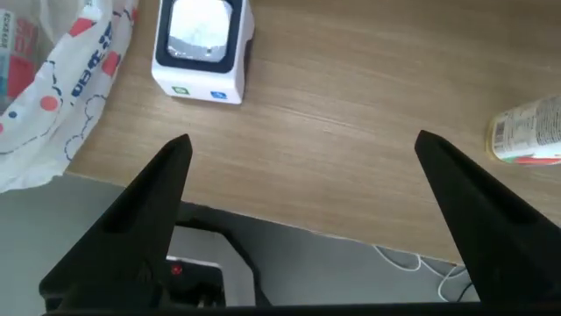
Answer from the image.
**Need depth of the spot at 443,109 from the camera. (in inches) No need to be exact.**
~14 inches

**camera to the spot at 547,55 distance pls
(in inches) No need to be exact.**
~15 inches

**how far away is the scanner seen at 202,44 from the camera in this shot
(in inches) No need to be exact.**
~12 inches

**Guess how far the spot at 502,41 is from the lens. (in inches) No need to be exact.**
~15 inches

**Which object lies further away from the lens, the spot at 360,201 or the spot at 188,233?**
the spot at 188,233

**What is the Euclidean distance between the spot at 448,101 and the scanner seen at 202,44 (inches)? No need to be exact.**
~12 inches

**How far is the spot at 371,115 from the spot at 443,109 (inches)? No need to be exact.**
~4 inches

